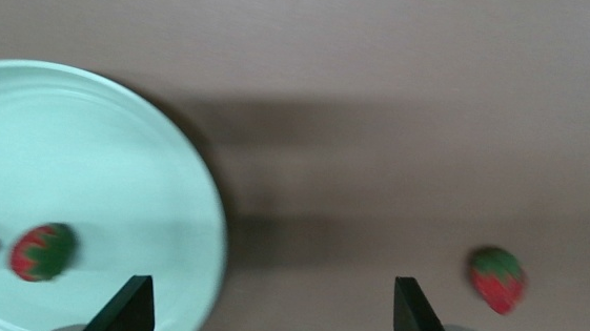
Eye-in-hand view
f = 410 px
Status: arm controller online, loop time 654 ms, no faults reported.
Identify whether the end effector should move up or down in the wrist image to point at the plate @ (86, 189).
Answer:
up
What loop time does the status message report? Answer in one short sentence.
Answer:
The reported loop time is 654 ms.
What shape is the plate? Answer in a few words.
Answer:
Round, partly cut off
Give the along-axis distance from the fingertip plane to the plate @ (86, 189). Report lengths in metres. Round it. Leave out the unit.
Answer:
0.08
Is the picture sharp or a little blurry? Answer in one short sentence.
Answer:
The picture is a little blurry.
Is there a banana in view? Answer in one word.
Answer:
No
